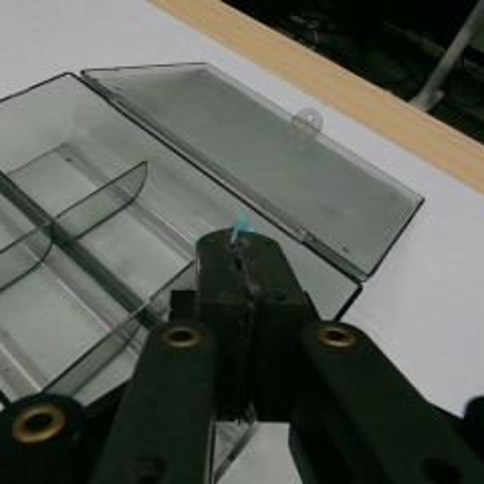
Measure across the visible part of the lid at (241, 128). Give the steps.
Physical size ≈ 20.1 cm
Opposite edges: (156, 67), (395, 239)
Apparent size = √((395 - 156)² + (239 - 67)²) = 294 px
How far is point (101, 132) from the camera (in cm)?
24.5
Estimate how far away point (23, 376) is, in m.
0.18
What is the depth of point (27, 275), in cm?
20.3
